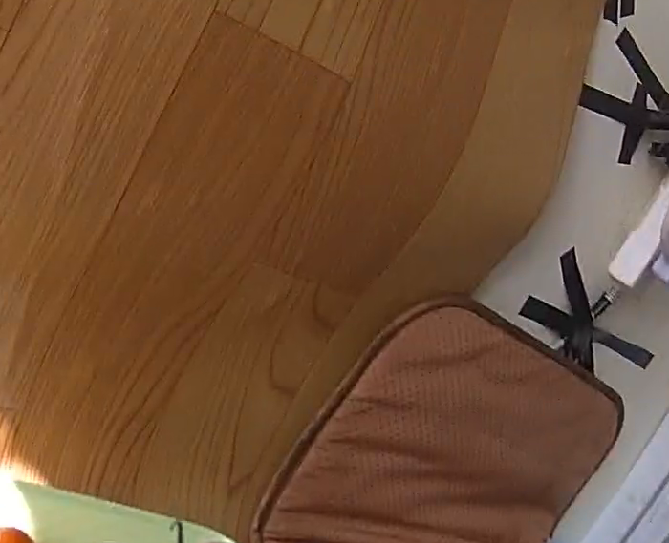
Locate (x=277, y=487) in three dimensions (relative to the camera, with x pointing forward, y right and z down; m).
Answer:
(0.509, -0.041, 0.159)

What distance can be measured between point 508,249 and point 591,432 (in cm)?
27.5

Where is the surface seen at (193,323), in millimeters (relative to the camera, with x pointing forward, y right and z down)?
(432, -86, 31)

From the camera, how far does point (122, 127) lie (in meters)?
0.354

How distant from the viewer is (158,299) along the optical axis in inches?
16.18

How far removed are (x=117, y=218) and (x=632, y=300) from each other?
0.498 metres

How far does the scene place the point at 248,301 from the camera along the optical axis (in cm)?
43.9

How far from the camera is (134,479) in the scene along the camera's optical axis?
45.8 centimetres

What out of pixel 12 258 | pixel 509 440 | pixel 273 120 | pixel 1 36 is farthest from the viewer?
pixel 509 440

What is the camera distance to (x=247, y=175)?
0.394 meters

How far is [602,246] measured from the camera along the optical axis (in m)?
0.599

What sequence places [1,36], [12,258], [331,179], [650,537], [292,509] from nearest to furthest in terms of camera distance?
[1,36] < [12,258] < [331,179] < [292,509] < [650,537]

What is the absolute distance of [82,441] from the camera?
1.414 ft

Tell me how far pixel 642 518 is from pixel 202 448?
56.3cm

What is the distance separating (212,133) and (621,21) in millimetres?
362

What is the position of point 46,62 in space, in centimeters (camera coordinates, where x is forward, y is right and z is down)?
(32.7, -13.9, -11.0)

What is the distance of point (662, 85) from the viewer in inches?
22.56

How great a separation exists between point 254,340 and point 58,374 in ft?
0.421

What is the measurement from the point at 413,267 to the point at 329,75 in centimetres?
14.9

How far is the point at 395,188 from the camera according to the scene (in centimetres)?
43.8

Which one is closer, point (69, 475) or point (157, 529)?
point (157, 529)

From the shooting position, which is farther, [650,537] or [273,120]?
[650,537]

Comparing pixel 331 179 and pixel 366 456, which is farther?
pixel 366 456
